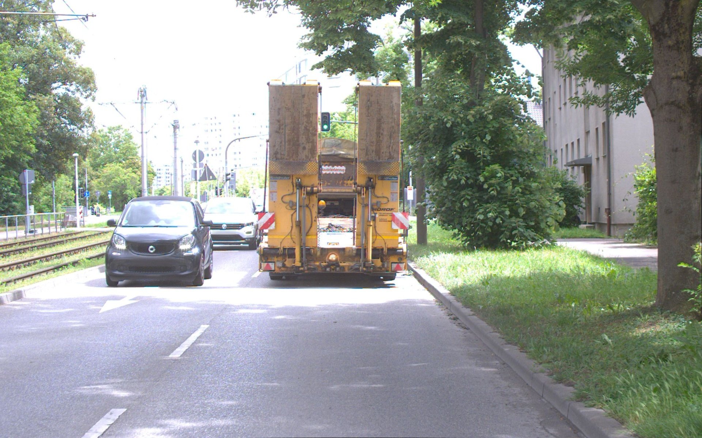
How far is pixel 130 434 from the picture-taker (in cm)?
817

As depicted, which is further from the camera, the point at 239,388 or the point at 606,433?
the point at 239,388

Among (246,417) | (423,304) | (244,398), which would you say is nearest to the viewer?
(246,417)

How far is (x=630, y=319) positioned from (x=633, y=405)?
15.8ft

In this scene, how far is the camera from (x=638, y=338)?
11.5 m

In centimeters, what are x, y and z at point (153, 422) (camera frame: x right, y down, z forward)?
(-136, 144, 872)

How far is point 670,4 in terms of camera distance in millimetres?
12097

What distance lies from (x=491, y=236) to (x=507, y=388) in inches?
779

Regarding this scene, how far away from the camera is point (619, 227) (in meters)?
38.0

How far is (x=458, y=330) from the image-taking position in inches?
576

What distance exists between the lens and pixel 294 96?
811 inches

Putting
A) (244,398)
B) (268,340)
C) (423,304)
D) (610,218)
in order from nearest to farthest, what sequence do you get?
(244,398)
(268,340)
(423,304)
(610,218)

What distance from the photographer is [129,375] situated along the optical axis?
428 inches

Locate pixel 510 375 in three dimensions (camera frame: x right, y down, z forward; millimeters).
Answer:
(1427, 1407, 11027)

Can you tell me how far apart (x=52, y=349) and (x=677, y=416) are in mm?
7255

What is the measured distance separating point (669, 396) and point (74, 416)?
13.4 ft

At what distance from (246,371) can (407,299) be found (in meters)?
8.01

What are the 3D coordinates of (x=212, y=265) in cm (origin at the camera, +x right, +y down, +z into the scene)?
(-236, 87, 2177)

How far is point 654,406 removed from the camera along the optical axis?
7.65 metres

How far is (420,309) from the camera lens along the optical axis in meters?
17.3

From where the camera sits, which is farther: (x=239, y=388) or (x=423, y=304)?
(x=423, y=304)

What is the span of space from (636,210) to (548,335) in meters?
26.0

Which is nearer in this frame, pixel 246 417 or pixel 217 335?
pixel 246 417
